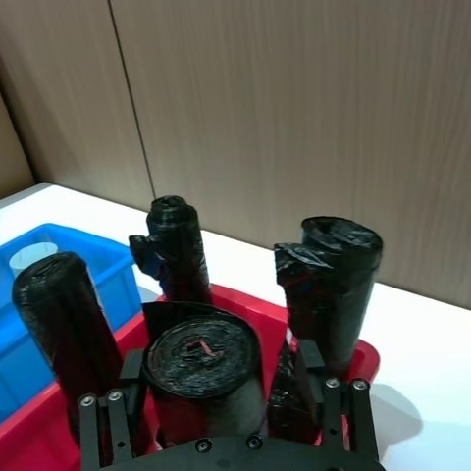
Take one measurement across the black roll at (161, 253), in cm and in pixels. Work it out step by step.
Real span ≈ 5.2 cm
Endpoints: (134, 258), (202, 247)
Span in pixels = √((202 - 134)² + (258 - 247)²) = 69 px
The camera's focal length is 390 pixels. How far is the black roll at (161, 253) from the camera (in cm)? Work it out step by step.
Distance = focal length · real span / span in pixels = 390 · 5.2 / 69 = 29.4 cm
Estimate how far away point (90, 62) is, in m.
0.567
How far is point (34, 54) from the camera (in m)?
0.649
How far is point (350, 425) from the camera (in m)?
0.128
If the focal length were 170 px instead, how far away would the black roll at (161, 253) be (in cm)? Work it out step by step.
Distance = focal length · real span / span in pixels = 170 · 5.2 / 69 = 12.8 cm
